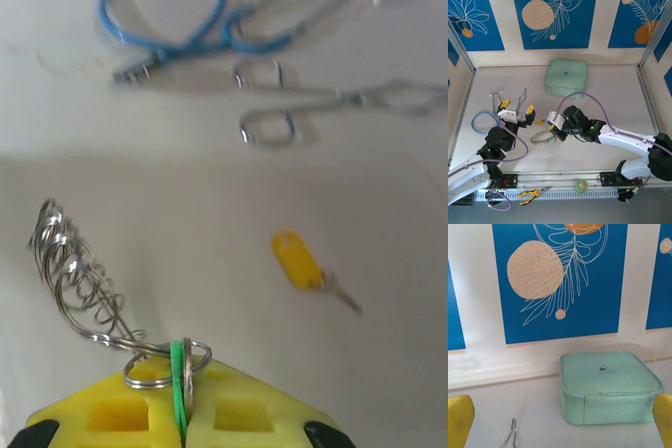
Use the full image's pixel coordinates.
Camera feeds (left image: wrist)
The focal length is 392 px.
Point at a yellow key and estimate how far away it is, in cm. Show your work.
Pixel: (297, 260)
Opposite edges: (300, 290), (322, 270)
Apparent size = sqrt((322 - 300)^2 + (290 - 270)^2) = 30 px
Physical size ≈ 2.1 cm
Distance from the camera = focal length * physical size / apparent size = 392 * 2.1 / 30 = 27.4 cm
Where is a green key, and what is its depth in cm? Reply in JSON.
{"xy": [178, 374], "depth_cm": 7.8}
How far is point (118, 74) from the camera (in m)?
0.36
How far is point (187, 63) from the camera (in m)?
0.37
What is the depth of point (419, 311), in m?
0.26
